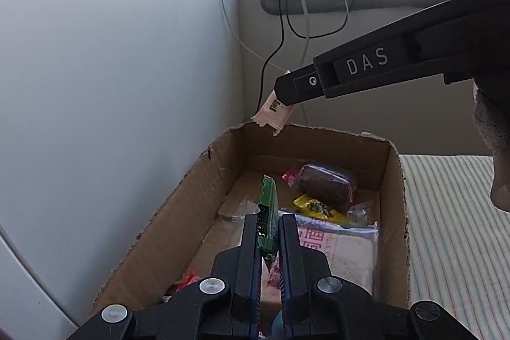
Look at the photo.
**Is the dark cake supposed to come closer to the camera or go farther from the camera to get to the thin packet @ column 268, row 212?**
Closer.

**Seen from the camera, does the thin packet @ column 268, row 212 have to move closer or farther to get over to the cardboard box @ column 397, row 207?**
Farther.

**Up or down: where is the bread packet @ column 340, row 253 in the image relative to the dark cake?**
Down.

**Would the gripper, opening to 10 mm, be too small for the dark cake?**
Yes.

